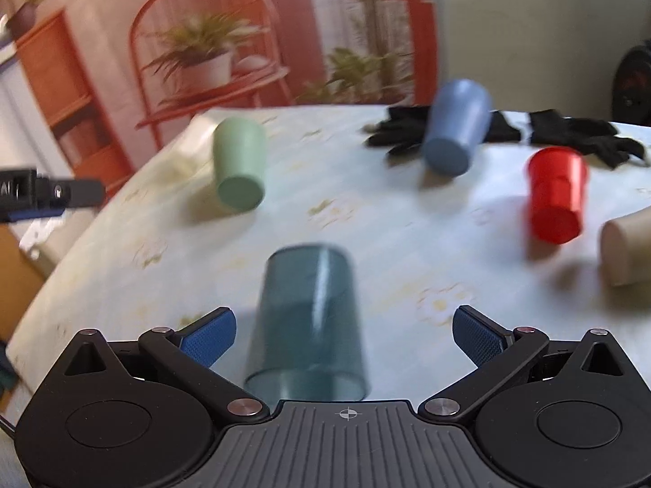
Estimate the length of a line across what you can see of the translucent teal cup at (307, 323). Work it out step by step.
Actual span ~ 5.6 cm
Opposite edges: (254, 329), (358, 319)
Span in the image = sqrt((358 - 254)**2 + (329 - 319)**2) = 104 px
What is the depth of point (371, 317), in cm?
23.0
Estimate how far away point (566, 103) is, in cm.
111.6
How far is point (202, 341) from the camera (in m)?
0.100
